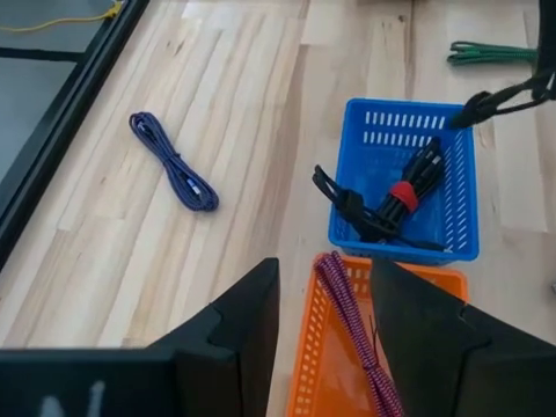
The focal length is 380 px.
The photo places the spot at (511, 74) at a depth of 42.3 cm.
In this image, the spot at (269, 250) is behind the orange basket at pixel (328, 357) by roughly 5.7 cm.
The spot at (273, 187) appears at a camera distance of 39.2 cm.
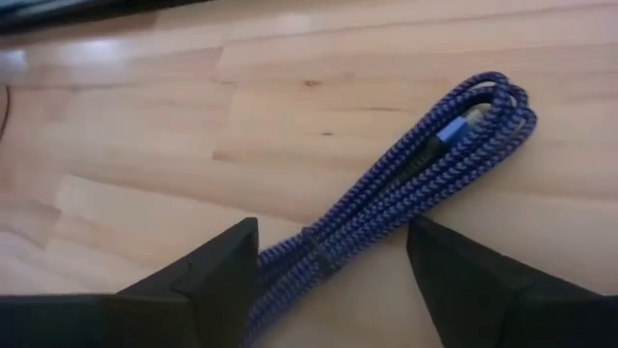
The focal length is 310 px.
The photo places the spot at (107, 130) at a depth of 20.8 cm.
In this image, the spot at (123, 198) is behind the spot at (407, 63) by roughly 4.9 cm.
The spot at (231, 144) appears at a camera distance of 15.8 cm.
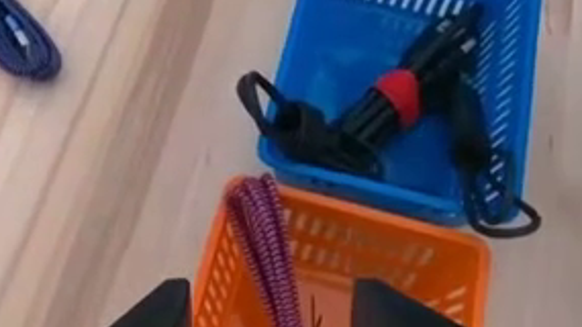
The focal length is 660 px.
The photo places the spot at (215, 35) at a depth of 38.0 cm.
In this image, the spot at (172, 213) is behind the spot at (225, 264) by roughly 4.4 cm.
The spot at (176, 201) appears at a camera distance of 33.4 cm.
